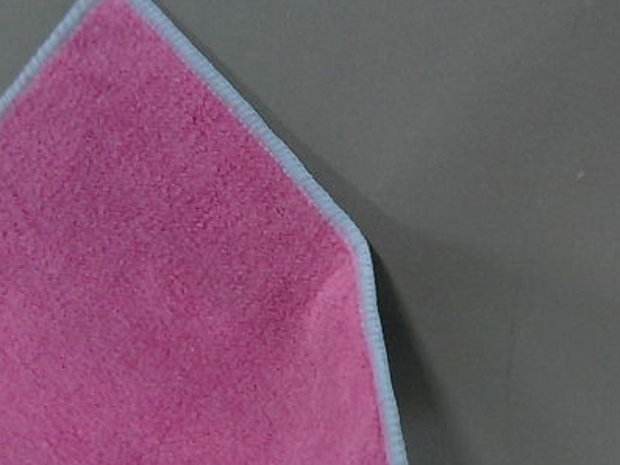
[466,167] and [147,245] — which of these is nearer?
[466,167]

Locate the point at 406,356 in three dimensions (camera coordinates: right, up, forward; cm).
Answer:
(3.3, -4.2, 24.5)

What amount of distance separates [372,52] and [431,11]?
23mm

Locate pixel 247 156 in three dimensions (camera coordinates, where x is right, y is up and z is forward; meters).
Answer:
(-0.021, 0.026, 0.249)

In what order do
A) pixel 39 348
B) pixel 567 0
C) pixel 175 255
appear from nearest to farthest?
pixel 567 0, pixel 175 255, pixel 39 348

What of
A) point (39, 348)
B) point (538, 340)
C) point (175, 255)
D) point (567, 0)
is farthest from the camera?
point (39, 348)

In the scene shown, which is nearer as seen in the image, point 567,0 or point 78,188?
point 567,0

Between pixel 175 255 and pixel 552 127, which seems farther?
pixel 175 255

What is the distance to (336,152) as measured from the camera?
0.240 metres

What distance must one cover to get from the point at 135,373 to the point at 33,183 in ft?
0.260

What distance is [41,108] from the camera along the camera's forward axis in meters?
0.268

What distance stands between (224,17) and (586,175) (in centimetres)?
13.0

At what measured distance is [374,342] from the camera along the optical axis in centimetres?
24.0

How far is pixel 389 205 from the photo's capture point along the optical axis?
0.238 m

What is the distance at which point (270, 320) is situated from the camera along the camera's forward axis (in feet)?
0.833

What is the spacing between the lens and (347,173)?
9.46 inches

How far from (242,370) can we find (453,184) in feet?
0.325

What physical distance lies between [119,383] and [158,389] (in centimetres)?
1.6

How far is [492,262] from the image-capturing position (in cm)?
23.1

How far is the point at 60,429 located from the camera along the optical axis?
286mm

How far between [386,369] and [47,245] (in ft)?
0.438

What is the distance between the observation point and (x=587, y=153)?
0.710 feet

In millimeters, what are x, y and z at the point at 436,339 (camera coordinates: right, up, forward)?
(43, -36, 241)
